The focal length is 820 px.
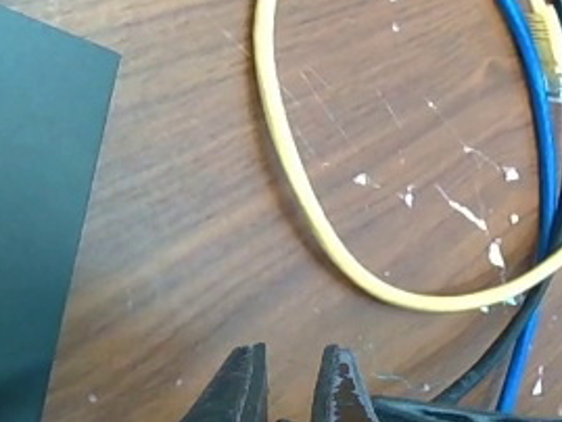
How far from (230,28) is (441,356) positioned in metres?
0.15

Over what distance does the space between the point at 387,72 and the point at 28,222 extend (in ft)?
0.50

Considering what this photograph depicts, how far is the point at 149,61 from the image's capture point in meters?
0.23

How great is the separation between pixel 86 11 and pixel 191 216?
0.06 metres

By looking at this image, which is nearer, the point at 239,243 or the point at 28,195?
the point at 28,195

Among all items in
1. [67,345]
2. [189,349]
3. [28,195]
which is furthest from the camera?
[189,349]

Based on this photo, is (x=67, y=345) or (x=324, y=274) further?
(x=324, y=274)

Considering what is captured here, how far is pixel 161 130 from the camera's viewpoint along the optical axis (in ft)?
0.77

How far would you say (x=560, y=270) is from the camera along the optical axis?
36.8cm

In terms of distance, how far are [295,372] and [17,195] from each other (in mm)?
120

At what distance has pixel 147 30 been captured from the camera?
9.12 inches

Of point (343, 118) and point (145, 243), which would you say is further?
point (343, 118)

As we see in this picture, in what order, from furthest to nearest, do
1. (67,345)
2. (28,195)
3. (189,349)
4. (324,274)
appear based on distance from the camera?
1. (324,274)
2. (189,349)
3. (67,345)
4. (28,195)

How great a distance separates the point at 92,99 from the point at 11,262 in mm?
42

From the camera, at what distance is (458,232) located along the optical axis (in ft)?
1.05

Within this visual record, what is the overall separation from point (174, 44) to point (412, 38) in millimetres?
103

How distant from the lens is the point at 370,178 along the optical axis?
28.8cm

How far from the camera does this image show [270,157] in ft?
0.85

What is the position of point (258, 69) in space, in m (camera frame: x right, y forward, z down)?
(-0.007, 0.254, -0.043)

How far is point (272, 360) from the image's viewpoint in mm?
261

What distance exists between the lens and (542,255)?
352 mm

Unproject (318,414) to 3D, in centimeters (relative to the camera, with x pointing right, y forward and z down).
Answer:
(0.5, 10.6, 2.7)

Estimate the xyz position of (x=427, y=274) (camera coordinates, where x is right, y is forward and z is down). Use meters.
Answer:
(0.056, 0.309, 0.024)
